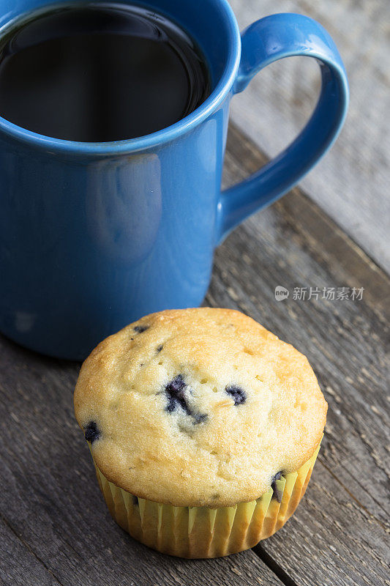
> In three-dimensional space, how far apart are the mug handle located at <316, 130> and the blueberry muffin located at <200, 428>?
10.2 centimetres
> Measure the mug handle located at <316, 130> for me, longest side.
7.2 centimetres
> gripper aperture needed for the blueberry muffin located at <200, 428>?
6.9 centimetres
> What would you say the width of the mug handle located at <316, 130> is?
3.4 centimetres
